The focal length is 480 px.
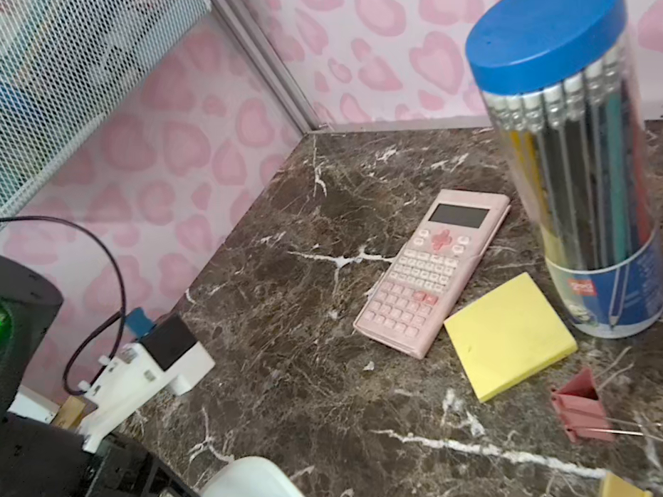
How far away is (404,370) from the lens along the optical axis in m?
0.391

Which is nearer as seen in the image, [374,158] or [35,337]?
[35,337]

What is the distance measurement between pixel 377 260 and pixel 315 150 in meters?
0.287

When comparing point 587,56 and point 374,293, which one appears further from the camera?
point 374,293

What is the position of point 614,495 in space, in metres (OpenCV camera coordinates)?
(0.153, 0.124, 0.240)

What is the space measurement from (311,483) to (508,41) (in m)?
0.321

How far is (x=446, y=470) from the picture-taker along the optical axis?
0.318m

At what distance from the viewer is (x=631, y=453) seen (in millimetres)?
263

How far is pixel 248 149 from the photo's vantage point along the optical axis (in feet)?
2.556

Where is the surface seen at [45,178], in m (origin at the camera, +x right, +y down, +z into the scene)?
(-0.291, -0.065, 0.515)

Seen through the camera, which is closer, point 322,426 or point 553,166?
point 553,166

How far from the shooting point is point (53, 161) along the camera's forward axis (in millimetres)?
520

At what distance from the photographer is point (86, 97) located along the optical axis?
53.7cm

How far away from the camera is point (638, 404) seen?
0.911ft

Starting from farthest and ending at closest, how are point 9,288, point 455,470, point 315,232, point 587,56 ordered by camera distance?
point 315,232 > point 455,470 > point 9,288 > point 587,56

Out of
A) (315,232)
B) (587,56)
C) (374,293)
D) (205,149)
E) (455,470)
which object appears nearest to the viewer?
(587,56)

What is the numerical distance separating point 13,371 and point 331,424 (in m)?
0.233

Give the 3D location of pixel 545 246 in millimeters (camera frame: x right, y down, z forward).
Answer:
(131, -1, 286)

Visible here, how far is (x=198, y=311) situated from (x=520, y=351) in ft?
1.421

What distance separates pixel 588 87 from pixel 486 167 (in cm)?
29.4

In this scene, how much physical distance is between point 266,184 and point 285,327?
34.5 cm

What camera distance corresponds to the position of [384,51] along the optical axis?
0.612m

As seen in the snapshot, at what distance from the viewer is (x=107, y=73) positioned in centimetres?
54.6
